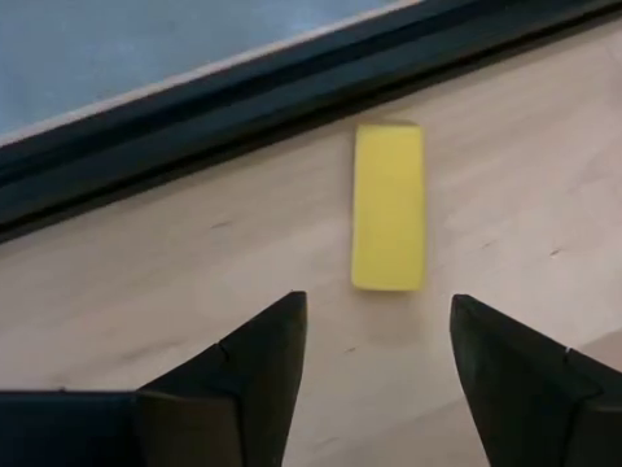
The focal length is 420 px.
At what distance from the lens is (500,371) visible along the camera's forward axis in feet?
0.25

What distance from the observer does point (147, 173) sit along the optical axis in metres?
0.14

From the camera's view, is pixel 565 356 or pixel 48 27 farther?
pixel 48 27

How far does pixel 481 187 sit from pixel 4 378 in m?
0.16

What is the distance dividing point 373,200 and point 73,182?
9.2 cm

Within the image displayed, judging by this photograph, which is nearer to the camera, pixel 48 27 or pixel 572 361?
pixel 572 361

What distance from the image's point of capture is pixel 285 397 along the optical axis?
0.08 m

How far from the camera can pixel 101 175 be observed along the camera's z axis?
0.431ft

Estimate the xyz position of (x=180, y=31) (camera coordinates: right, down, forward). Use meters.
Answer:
(-0.047, -0.073, 0.155)

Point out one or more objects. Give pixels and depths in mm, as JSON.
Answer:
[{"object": "small plain yellow block", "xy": [388, 205], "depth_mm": 131}, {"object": "black rail", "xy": [179, 123], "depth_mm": 131}]

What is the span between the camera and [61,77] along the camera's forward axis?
153 mm

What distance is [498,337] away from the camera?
3.03 inches

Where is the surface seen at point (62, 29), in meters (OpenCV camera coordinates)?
(-0.090, -0.075, 0.159)

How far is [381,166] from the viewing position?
0.440ft

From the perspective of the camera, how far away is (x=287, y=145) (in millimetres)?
144

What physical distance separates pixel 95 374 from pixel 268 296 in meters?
0.06

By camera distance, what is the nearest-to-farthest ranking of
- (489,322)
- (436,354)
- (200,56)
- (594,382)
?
(594,382) < (489,322) < (436,354) < (200,56)

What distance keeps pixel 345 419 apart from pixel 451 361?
37mm
